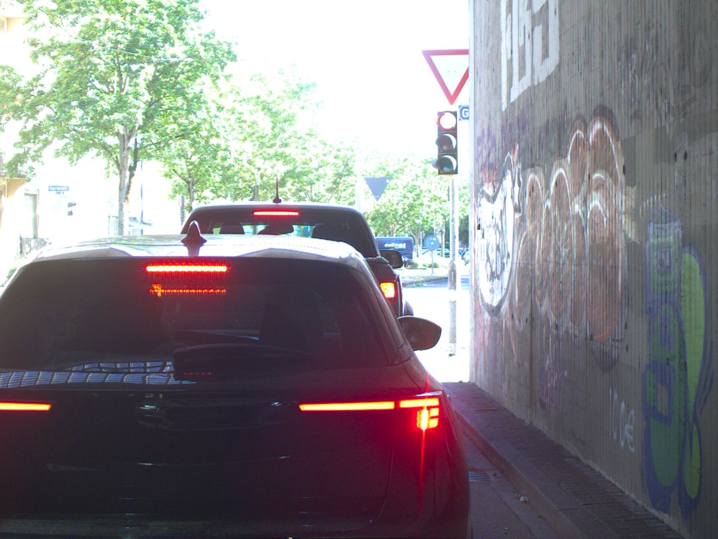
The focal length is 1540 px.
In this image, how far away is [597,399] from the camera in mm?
9729

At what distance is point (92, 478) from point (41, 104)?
171 ft

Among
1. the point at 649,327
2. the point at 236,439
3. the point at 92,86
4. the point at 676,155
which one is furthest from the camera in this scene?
the point at 92,86

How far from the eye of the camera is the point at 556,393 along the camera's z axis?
450 inches

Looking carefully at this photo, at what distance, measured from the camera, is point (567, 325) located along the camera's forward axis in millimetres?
10966

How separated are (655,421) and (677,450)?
0.54m

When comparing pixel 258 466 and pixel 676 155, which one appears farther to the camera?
pixel 676 155

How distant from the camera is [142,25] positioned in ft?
203

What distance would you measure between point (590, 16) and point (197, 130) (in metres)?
51.6

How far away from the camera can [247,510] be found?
4.33m

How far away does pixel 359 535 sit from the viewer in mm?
4516

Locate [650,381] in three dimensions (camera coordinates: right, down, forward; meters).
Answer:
(1.58, 0.60, 8.37)

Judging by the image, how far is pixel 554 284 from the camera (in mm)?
11508

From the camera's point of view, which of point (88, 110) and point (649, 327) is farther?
point (88, 110)

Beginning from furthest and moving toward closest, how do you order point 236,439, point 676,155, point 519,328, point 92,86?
point 92,86 > point 519,328 > point 676,155 > point 236,439

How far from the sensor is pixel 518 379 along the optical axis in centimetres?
1327

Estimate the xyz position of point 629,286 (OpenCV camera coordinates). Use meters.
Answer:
(1.56, 0.10, 8.90)

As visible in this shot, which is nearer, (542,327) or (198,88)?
(542,327)

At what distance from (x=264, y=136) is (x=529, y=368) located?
54.4 meters

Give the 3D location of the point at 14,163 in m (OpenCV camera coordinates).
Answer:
(-14.32, -4.36, 63.61)

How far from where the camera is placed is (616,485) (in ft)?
30.0

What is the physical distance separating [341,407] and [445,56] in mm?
15691

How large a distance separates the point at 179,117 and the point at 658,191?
55480 mm
